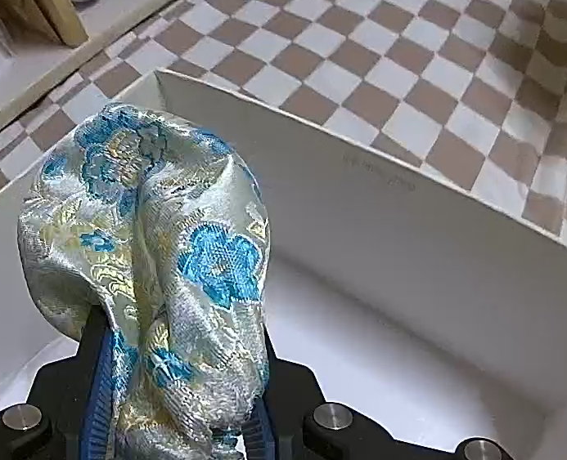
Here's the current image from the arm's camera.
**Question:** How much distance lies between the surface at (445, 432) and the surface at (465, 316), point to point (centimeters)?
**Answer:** Approximately 6.3 cm.

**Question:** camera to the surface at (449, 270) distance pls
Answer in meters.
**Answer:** Approximately 0.212 m.

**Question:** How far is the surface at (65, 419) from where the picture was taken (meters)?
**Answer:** 0.077 m or so.

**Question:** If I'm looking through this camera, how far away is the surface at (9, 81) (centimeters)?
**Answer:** About 42.5 cm from the camera.

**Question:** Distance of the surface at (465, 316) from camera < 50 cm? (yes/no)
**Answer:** yes

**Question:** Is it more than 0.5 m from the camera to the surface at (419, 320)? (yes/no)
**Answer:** no

